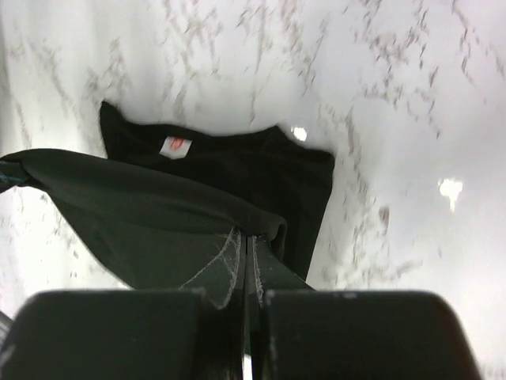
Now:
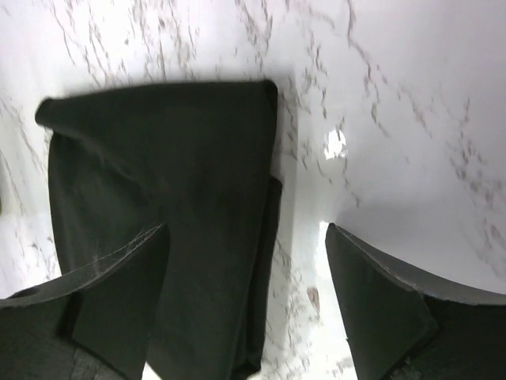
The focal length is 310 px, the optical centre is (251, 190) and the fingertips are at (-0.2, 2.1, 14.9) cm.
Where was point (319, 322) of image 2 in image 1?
[384, 237]
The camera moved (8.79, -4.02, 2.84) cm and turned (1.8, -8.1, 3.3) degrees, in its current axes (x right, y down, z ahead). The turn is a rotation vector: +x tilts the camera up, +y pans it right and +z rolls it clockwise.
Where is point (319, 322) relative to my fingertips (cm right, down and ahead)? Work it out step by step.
In image 1: (384, 237)
Lens distortion: small
With the camera's turn undone = (384, 237) rotated by (-1.8, 8.1, -3.3) degrees = (444, 241)
Parallax in x = 444 - 319 = 125 px
Pixels from centre = 444 - 251 = 193 px
Depth = (focal length · move right - pixels from centre · move ahead) / parallax = (310 · 8.79 - 193 · 2.84) / 125 = (2724.9 - 548.12) / 125 = 2176.78 / 125 = 17.4 cm
Right of the camera = (x - centre x) · depth / focal length = (319 - 251) · 17.4 / 310 = 3.8 cm
Down from the camera = (y - centre y) · depth / focal length = (322 - 190) · 17.4 / 310 = 7.4 cm
Offset = (right, down, depth) - fingertips = (3.8, 7.4, 17.4) - (-0.2, 2.1, 14.9) = (4.0, 5.3, 2.5) cm
Would the fingertips close on that exact spot? no
